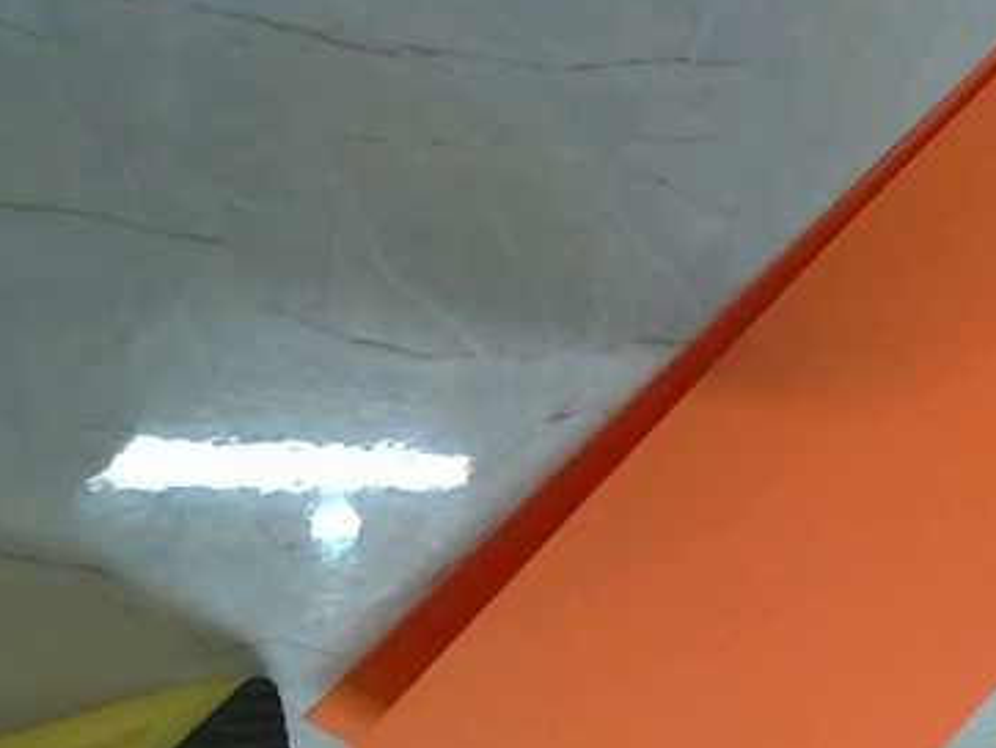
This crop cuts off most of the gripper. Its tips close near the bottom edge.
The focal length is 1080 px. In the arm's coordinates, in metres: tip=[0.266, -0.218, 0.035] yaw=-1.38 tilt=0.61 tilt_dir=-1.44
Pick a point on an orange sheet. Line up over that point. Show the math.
Orange sheet: at (672, 691)
Going straight down, the gripper lands at: (535, 610)
Error right in the picture: about 0.016 m
Error up in the picture: about -0.020 m
Picture right, in the arm's axes = (cos(yaw), sin(yaw)) = (cos(-1.38), sin(-1.38)) = (0.190, -0.982)
Picture up, in the arm's axes = (-sin(yaw), cos(yaw)) = (0.982, 0.190)
Move = error right * picture right + error up * picture up = 0.016 * (0.190, -0.982) + (-0.020) * (0.982, 0.190) = (-0.017, -0.020) m
Target = tip + move = (0.266, -0.218) + (-0.017, -0.020) = (0.249, -0.238) m
Distance to move = sqrt((-0.017)^2 + (-0.020)^2) = 0.026 m
Lined up before moving (within 0.02 m)? 0.026 >= 0.02, so no
